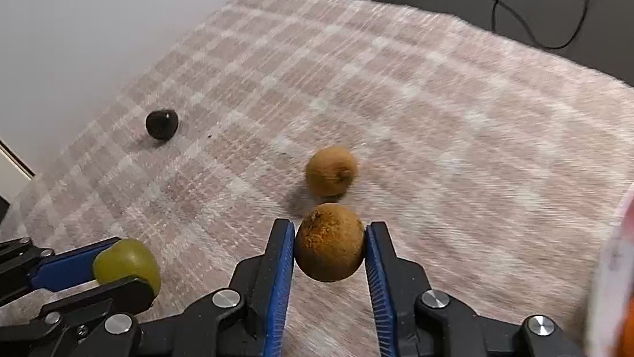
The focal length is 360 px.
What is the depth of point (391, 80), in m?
0.240
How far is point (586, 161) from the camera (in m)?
0.167
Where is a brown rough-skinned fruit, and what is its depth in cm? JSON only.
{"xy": [330, 234], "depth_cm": 11.3}
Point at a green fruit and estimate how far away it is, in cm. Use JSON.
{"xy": [128, 257], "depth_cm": 13.9}
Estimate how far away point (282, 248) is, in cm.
10.3
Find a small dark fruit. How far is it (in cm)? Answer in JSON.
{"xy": [161, 122], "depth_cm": 24.1}
